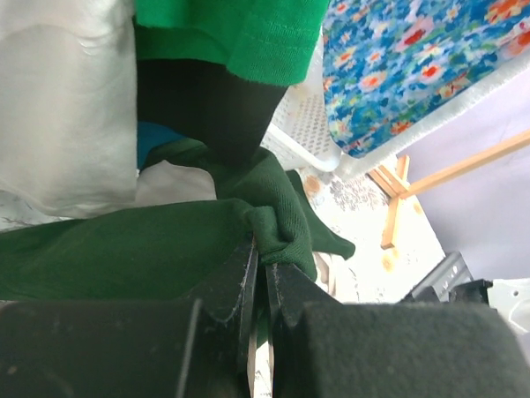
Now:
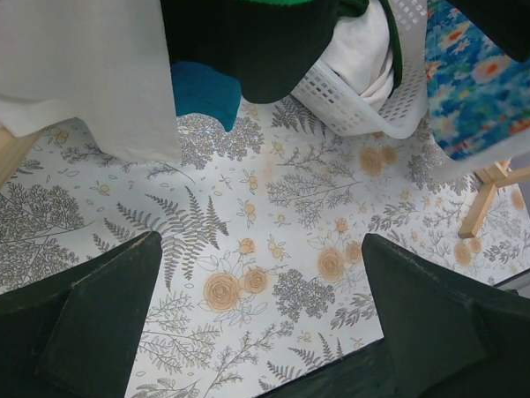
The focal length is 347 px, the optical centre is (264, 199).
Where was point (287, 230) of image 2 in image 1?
hidden
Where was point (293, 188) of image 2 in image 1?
hidden
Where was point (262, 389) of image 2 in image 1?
out of view
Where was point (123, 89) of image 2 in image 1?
[81, 153]
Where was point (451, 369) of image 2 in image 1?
on the gripper
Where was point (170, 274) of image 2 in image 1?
hidden
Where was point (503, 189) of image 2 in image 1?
[405, 200]
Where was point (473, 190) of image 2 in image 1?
[384, 204]
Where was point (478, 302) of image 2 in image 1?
on the gripper
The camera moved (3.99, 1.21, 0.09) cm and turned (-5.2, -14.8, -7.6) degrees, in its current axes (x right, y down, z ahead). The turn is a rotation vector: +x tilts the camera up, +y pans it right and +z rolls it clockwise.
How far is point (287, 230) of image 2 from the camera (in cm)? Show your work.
Same point in image 1: hidden, so can't triangulate
Depth by eye ≈ 42.1 cm
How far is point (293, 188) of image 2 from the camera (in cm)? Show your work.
Same point in image 1: hidden, so can't triangulate
Depth by eye ≈ 44.0 cm
